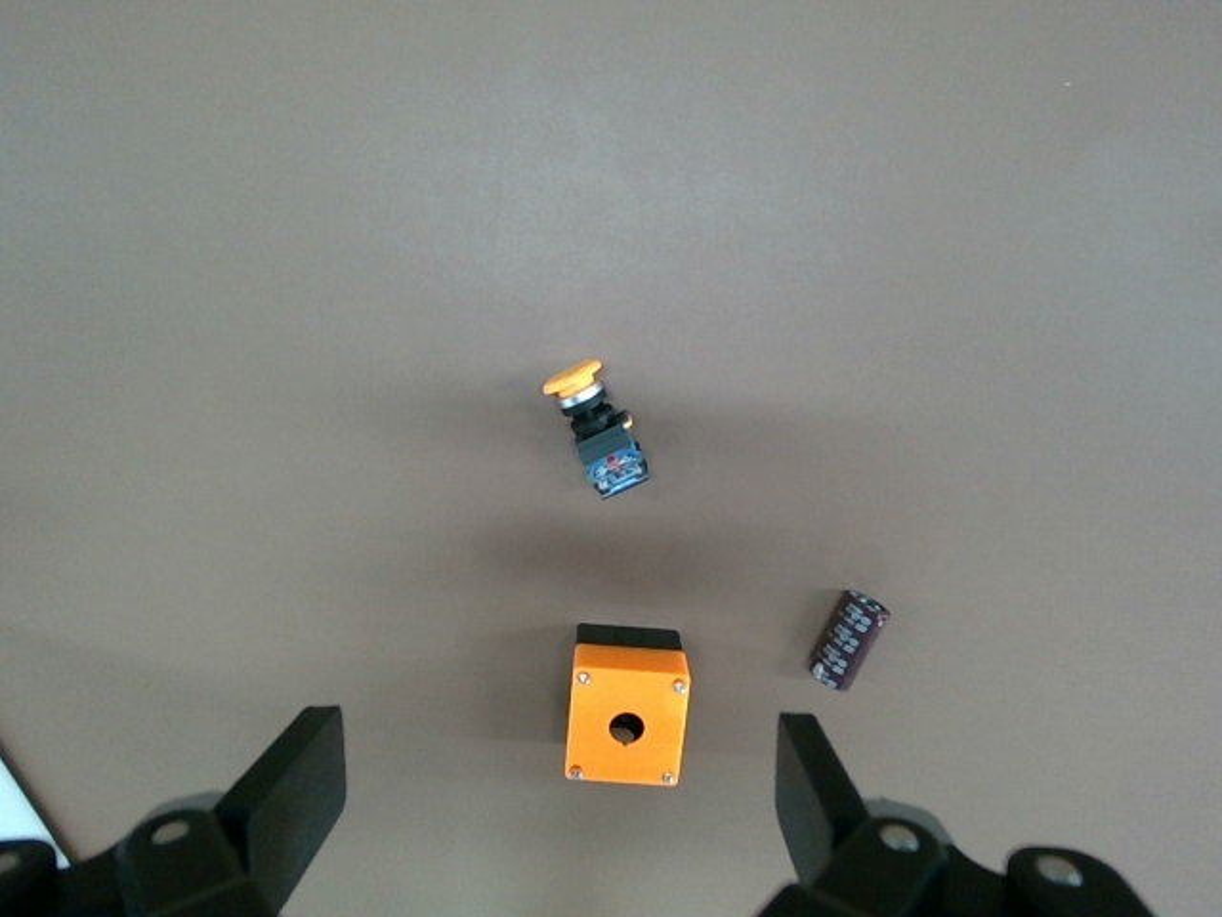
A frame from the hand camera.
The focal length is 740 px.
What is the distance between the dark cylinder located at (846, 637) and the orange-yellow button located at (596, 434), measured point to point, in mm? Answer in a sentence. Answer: The segment joining the dark cylinder located at (846, 637) and the orange-yellow button located at (596, 434) has a length of 214 millimeters.
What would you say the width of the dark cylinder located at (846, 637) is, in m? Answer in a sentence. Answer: The width of the dark cylinder located at (846, 637) is 0.033 meters.
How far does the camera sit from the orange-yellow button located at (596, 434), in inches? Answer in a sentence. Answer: The orange-yellow button located at (596, 434) lies at roughly 17.7 inches from the camera.
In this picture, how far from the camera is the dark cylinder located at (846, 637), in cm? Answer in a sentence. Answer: The camera sees the dark cylinder located at (846, 637) at a depth of 48.6 centimeters.
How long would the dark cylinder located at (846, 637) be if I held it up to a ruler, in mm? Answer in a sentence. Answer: The maximum extent of the dark cylinder located at (846, 637) is roughly 67 millimeters.
